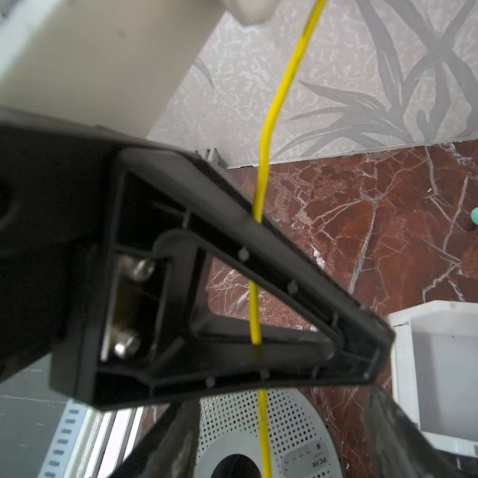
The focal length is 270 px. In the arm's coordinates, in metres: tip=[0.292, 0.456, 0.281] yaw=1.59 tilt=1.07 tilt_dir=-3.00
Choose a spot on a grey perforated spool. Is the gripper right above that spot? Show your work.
Grey perforated spool: pixel (303, 450)
Going straight down, the gripper lands at: (276, 394)
Gap right in the image ≈ -0.017 m (measured in the arm's xy plane; from this camera angle, the point appears right of the landing spot)
Gap up in the image ≈ -0.024 m
Image right, in the arm's axes = (cos(yaw), sin(yaw)) = (cos(1.59), sin(1.59)) = (-0.019, 1.000)
Image up, in the arm's axes = (-sin(yaw), cos(yaw)) = (-1.000, -0.019)
Move = gap right × image right + gap up × image up = -0.017 × (-0.019, 1.000) + (-0.024) × (-1.000, -0.019) = (0.024, -0.017) m
Goal = tip + move = (0.292, 0.456) + (0.024, -0.017) = (0.316, 0.439) m
Length of the move = √(0.024² + (-0.017)²) = 0.029 m
Lined up (within 0.02 m)? 0.029 ≥ 0.02, so no
